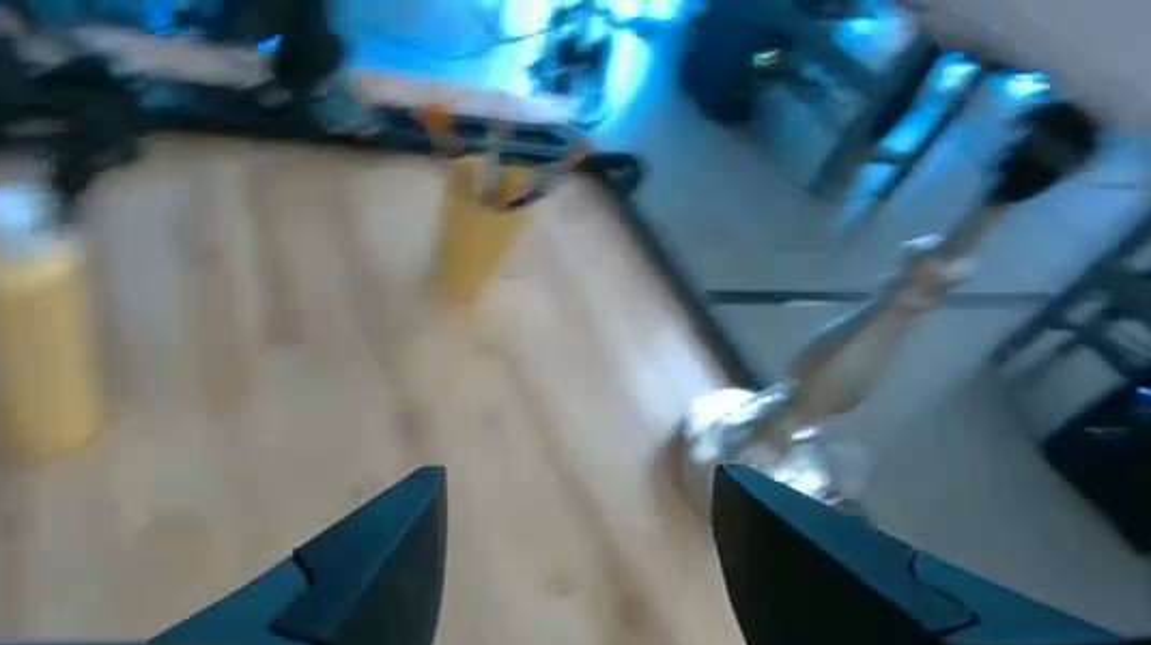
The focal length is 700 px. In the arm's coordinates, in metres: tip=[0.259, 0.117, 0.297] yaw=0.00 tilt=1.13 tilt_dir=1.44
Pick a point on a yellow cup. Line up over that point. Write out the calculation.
Yellow cup: pixel (24, 271)
Spot straight below the gripper: below the image
Error right in the image ≈ -0.210 m
Error up in the image ≈ 0.198 m
Image right, in the arm's axes = (cos(yaw), sin(yaw)) = (cos(0.00), sin(0.00)) = (1.000, 0.000)
Image up, in the arm's axes = (-sin(yaw), cos(yaw)) = (0.000, 1.000)
Move = error right × image right + error up × image up = -0.210 × (1.000, 0.000) + 0.198 × (0.000, 1.000) = (-0.210, 0.198) m
New position = tip + move = (0.259, 0.117) + (-0.210, 0.198) = (0.049, 0.315) m
Length of the move = √((-0.210)² + 0.198²) = 0.289 m
Already lined up (within 0.02 m)? 0.289 ≥ 0.02, so no
